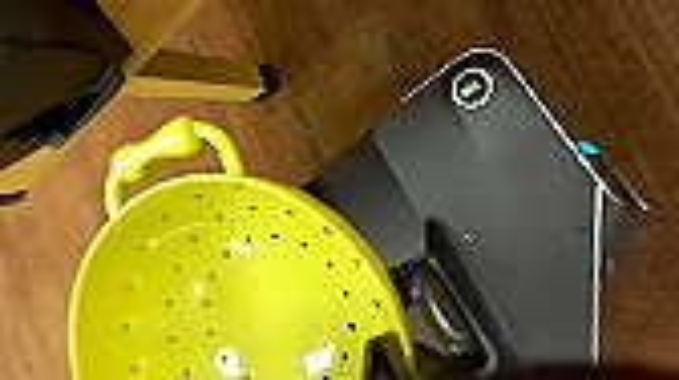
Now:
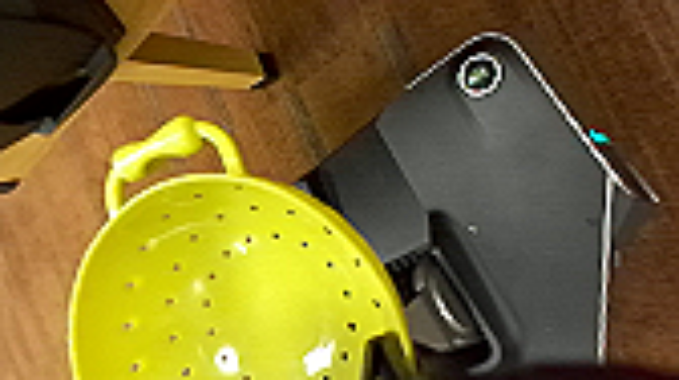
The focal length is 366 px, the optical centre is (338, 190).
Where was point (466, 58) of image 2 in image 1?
[462, 70]
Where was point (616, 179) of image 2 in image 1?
[604, 188]
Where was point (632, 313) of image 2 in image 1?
[629, 321]
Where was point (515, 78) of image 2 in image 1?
[506, 92]
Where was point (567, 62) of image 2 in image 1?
[559, 75]
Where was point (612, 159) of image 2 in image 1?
[600, 169]
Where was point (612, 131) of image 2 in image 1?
[603, 141]
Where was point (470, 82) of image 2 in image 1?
[463, 95]
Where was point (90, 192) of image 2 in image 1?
[93, 202]
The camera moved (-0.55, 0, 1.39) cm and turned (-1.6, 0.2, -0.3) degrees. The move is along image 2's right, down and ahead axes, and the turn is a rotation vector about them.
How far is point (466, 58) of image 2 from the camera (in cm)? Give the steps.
In image 1: (462, 70)
Lens distortion: small
Without the rotation = (462, 70) rotated by (1.6, -0.2, 0.3) degrees = (462, 59)
Shift in x = 462 - 466 = -4 px, too small to triangulate
Estimated depth: about 50.2 cm
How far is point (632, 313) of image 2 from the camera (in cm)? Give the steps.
In image 1: (629, 321)
Lens distortion: small
Without the rotation = (629, 321) rotated by (1.6, -0.2, 0.3) degrees = (624, 311)
Shift in x = 624 - 632 = -8 px, too small to triangulate
Estimated depth: about 69.9 cm
